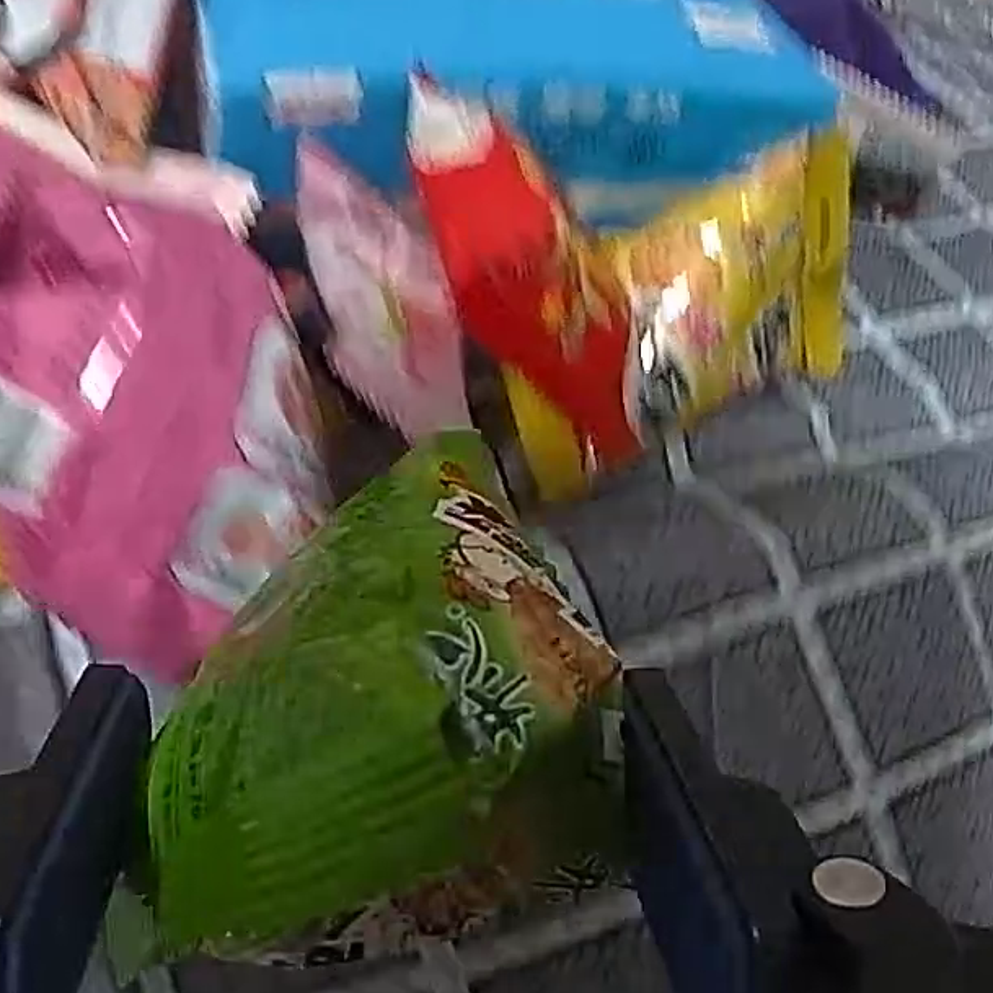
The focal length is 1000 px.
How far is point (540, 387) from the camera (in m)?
0.170
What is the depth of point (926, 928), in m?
0.063
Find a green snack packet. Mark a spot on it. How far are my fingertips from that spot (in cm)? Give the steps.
Where the fingertips would meet: at (374, 697), depth: about 13.1 cm
Green snack packet: at (390, 752), depth: about 8.3 cm
Ahead = object depth - fingertip depth = 8.3 - 13.1 = -4.8 cm
Right of the fingertips: about 0.1 cm
Down from the fingertips: about -0.8 cm
Straight-line distance = sqrt(ahead^2 + right^2 + down^2) = sqrt((-4.8)^2 + 0.1^2 + (-0.8)^2) = 4.9 cm
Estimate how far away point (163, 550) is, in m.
0.141
